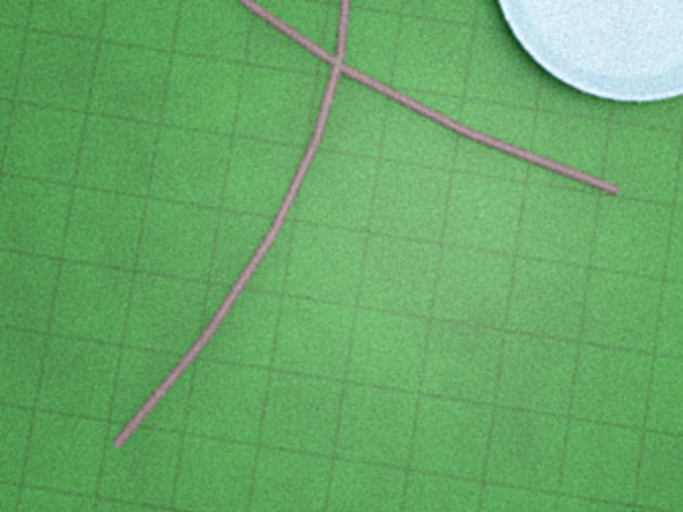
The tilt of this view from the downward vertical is 3°.
